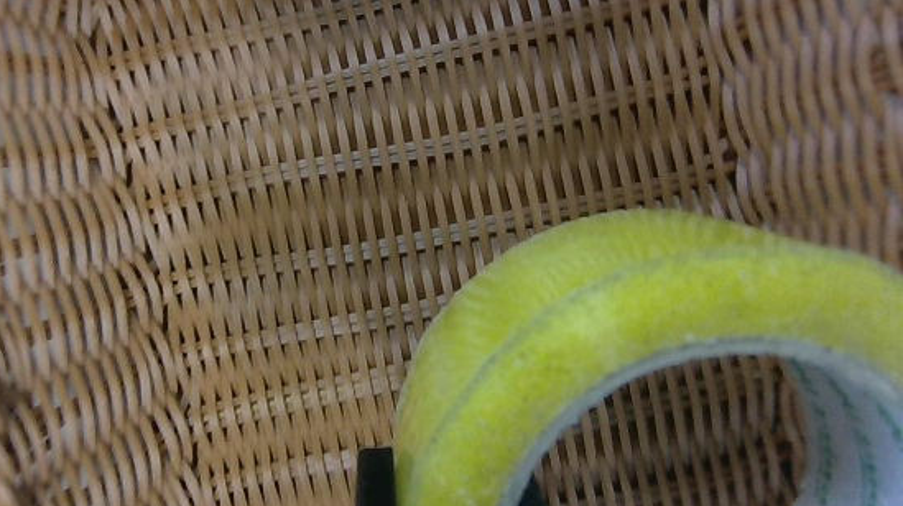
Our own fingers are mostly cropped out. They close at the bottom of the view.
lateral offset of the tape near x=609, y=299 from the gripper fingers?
2.5 cm to the right.
